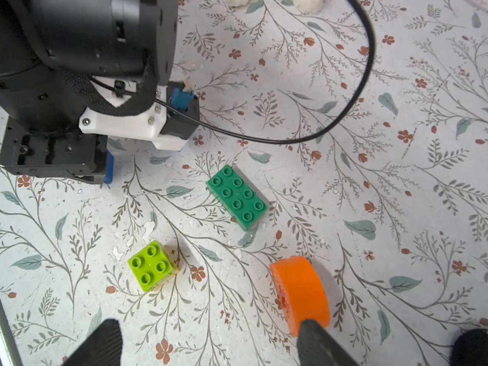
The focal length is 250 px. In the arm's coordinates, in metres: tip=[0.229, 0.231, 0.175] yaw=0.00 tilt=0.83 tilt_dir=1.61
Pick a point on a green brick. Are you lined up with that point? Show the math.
Green brick: pixel (245, 204)
Going straight down, the gripper lands at: (217, 311)
Error right in the image: about 0.030 m
Error up in the image: about 0.097 m
Image right, in the arm's axes = (cos(yaw), sin(yaw)) = (cos(0.00), sin(0.00)) = (1.000, 0.000)
Image up, in the arm's axes = (-sin(yaw), cos(yaw)) = (0.000, 1.000)
Move = error right * image right + error up * image up = 0.030 * (1.000, 0.000) + 0.097 * (0.000, 1.000) = (0.030, 0.097) m
Goal = tip + move = (0.229, 0.231) + (0.030, 0.097) = (0.259, 0.328) m
Distance to move = sqrt(0.030^2 + 0.097^2) = 0.102 m
Lined up (within 0.02 m)? 0.102 >= 0.02, so no
